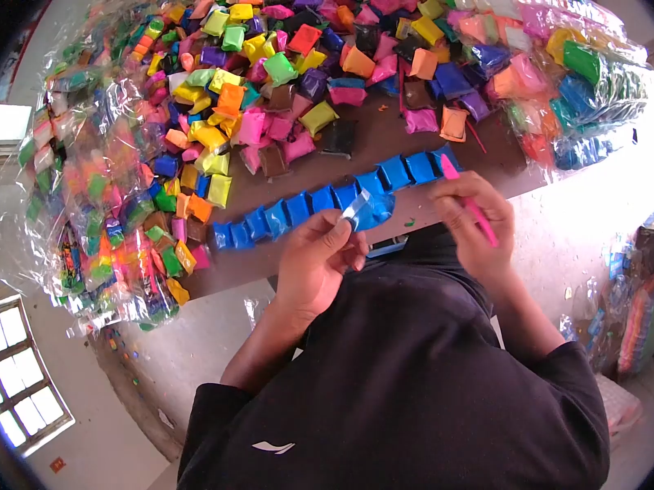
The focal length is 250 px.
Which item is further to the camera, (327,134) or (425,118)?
(327,134)

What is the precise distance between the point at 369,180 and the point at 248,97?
0.907 feet

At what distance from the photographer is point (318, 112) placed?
39.2 centimetres

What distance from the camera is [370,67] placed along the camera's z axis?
347mm

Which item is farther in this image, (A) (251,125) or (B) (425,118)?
(A) (251,125)

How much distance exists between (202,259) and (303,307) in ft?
1.064

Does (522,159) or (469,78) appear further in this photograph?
(522,159)

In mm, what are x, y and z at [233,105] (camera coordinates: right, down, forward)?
(-173, -253, 384)

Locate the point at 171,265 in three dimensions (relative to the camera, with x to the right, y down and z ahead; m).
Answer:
(-0.360, 0.048, 0.497)

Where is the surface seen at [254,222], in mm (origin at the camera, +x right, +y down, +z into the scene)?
(-132, -41, 442)

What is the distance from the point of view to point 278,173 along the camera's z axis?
16.69 inches

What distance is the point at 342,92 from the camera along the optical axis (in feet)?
1.160

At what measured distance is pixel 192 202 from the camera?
47.4 cm

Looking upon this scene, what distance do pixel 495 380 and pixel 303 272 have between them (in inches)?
8.98

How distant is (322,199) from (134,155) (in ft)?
1.422

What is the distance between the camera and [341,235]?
260 millimetres

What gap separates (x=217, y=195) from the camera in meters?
0.463

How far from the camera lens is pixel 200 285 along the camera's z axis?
51.8cm

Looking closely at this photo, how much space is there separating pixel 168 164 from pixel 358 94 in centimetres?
41.1

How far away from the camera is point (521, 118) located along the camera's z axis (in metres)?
0.280

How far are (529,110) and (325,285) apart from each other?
0.416 metres
